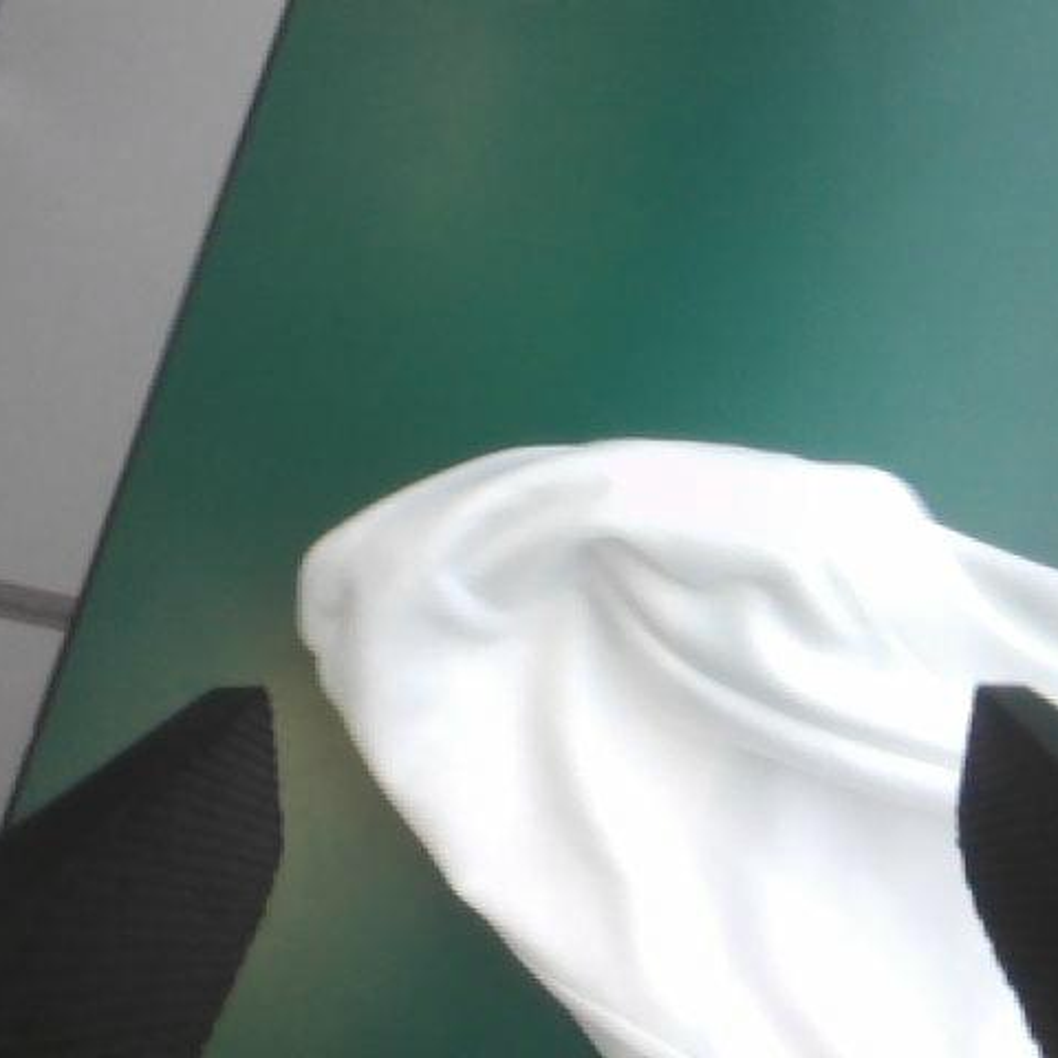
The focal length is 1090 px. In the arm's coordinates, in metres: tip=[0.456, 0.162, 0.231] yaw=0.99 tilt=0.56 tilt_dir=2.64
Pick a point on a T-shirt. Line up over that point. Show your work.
T-shirt: pixel (668, 708)
Spot straight below the gripper: (659, 721)
Gap right in the picture ~ 0.002 m
Gap up in the picture ~ 0.002 m
Picture right, in the arm's axes = (cos(yaw), sin(yaw)) = (cos(0.99), sin(0.99)) = (0.549, 0.836)
Picture up, in the arm's axes = (-sin(yaw), cos(yaw)) = (-0.836, 0.549)
Move = gap right * picture right + gap up * picture up = 0.002 * (0.549, 0.836) + 0.002 * (-0.836, 0.549) = (-0.001, 0.003) m
Goal = tip + move = (0.456, 0.162) + (-0.001, 0.003) = (0.455, 0.165) m
Distance to move = sqrt((-0.001)**2 + 0.003**2) = 0.003 m
Lined up already (within 0.02 m)? 0.003 < 0.02, so yes
